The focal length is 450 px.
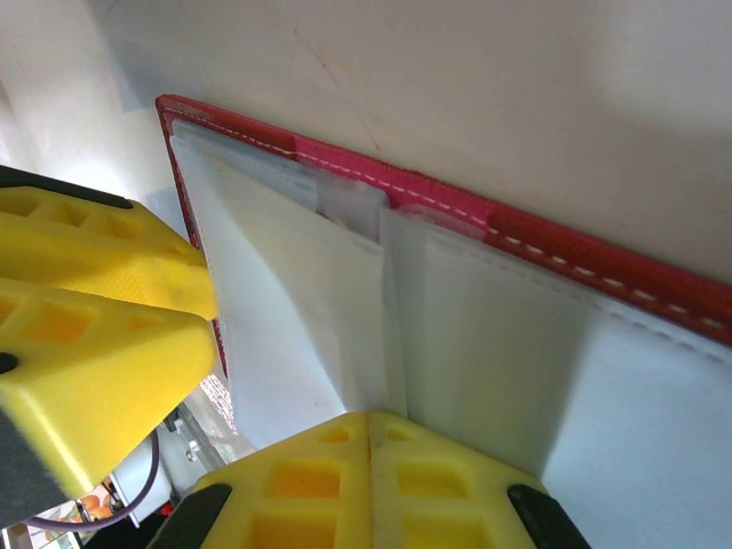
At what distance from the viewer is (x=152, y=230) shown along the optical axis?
4.76 inches

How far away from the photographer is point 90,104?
0.21m

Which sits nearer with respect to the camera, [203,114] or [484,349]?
[484,349]

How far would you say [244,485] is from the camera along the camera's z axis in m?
0.06

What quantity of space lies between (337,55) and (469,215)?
33mm

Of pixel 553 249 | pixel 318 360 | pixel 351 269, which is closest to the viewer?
pixel 553 249

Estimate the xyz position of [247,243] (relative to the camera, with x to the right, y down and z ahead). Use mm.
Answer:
(-27, -7, 105)

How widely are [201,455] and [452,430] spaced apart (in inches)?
12.10

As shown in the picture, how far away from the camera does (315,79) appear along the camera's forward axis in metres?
0.07

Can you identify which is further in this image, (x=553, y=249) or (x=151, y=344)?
(x=151, y=344)

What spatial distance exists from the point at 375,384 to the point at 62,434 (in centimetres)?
5.7

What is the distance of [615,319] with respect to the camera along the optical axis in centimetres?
4.9

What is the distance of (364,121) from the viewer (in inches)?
2.75

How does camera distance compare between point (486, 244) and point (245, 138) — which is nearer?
point (486, 244)

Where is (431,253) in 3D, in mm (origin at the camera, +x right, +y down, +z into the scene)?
(10, -3, 66)

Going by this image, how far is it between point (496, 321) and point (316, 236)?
38mm

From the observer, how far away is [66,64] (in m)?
0.22

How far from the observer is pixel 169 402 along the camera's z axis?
97mm

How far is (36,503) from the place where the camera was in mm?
86

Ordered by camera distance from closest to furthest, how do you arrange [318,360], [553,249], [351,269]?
[553,249] < [351,269] < [318,360]

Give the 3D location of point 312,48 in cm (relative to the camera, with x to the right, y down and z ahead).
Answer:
(-0.8, -3.7, 7.3)

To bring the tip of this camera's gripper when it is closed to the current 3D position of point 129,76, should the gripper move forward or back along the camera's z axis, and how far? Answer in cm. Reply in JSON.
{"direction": "forward", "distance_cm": 5.6}

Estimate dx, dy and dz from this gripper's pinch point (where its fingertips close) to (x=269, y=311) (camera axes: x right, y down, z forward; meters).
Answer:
(-0.024, -0.025, 0.016)

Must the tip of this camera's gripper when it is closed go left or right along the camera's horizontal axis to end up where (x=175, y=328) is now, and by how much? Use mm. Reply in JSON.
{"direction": "left", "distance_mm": 41}

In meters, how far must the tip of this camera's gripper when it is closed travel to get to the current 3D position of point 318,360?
0.02

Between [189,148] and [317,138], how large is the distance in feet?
0.14
